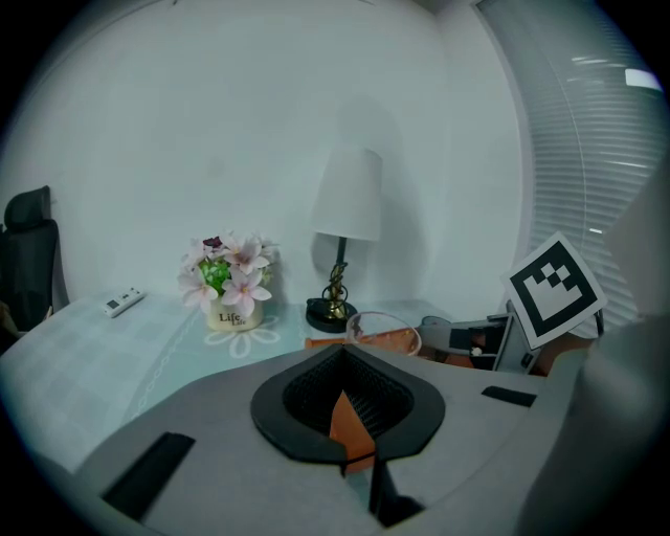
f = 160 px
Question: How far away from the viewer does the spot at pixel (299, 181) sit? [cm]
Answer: The distance from the camera to the spot at pixel (299, 181) comes out to 35.0 cm.

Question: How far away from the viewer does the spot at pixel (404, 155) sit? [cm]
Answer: The distance from the camera to the spot at pixel (404, 155) comes out to 40.7 cm.

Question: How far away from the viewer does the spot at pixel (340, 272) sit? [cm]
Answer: The distance from the camera to the spot at pixel (340, 272) comes out to 35.0 cm.

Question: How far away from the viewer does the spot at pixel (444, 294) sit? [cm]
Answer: The distance from the camera to the spot at pixel (444, 294) comes out to 50.2 cm.

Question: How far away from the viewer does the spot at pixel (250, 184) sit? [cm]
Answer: The distance from the camera to the spot at pixel (250, 184) comes out to 31.7 cm.

